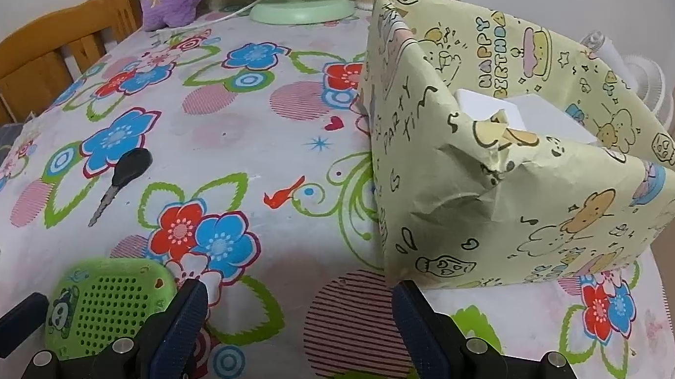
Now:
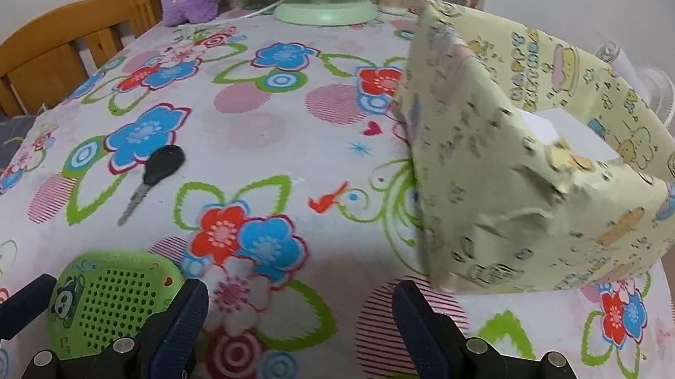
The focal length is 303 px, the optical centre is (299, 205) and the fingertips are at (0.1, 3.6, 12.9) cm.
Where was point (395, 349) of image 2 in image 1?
[346, 345]
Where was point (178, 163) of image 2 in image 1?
[145, 165]
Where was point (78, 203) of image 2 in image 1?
[55, 206]
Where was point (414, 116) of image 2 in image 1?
[371, 108]
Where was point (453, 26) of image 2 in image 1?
[405, 13]
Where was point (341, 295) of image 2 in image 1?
[291, 290]
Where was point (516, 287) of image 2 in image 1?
[479, 280]
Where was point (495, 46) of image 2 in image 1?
[457, 32]
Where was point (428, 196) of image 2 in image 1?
[379, 187]
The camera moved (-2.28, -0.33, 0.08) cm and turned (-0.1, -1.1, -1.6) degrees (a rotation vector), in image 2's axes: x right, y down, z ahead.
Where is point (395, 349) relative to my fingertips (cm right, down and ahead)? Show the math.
In image 1: (346, 345)
Lens distortion: too large to triangulate
Depth by eye ≈ 12.3 cm
Right of the camera ≈ 4.4 cm
Down from the camera ≈ 6.6 cm
Offset = (right, down, depth) − fingertips = (4.4, 6.6, 12.3) − (0.1, 3.6, 12.9) = (4.3, 3.0, -0.6) cm
Between the fingers? no
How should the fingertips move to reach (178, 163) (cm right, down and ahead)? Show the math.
In image 1: (145, 165)
Lens distortion: too large to triangulate
Depth by eye ≈ 20.5 cm
Right of the camera ≈ -8.7 cm
Down from the camera ≈ -3.0 cm
Offset = (right, down, depth) − fingertips = (-8.7, -3.0, 20.5) − (0.1, 3.6, 12.9) = (-8.8, -6.6, 7.6) cm
Between the fingers? no
